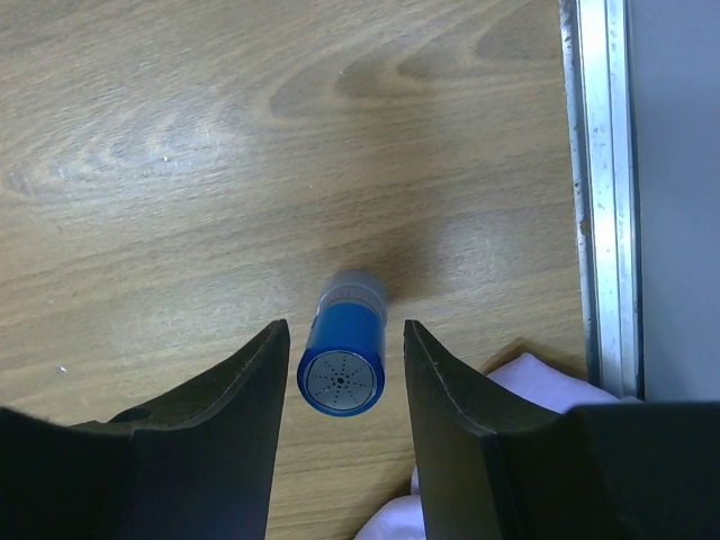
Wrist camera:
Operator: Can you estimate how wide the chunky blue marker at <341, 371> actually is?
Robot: Roughly 0.9 inches
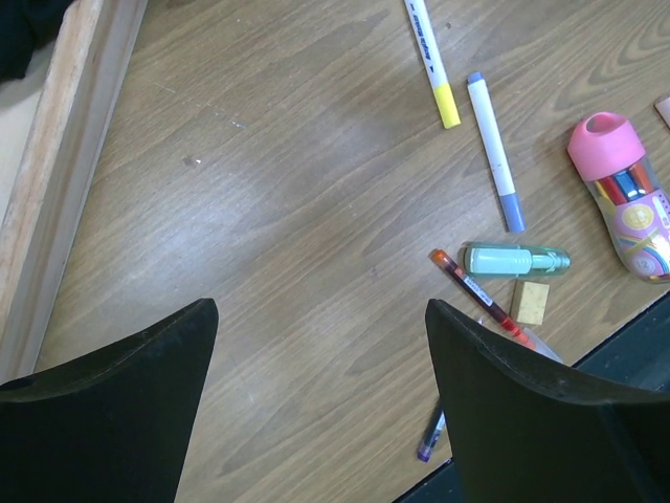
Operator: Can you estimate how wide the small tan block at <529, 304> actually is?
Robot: Roughly 1.0 inches
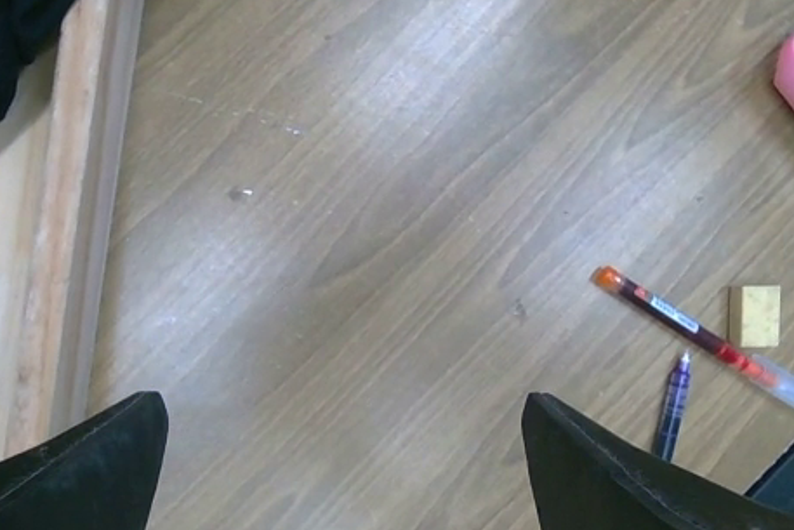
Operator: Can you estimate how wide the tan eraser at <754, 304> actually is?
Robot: Roughly 1.0 inches
